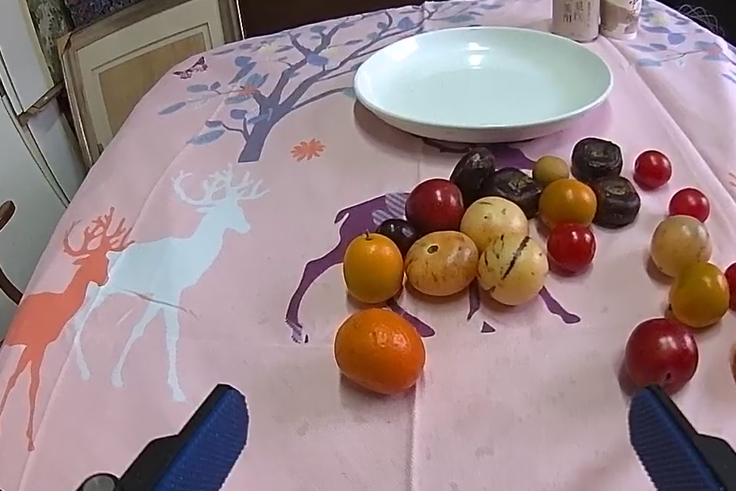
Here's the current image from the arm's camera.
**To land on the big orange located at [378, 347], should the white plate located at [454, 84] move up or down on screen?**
down

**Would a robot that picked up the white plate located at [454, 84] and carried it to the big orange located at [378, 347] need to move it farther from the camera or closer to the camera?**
closer

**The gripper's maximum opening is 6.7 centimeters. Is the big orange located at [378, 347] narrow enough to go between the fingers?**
yes

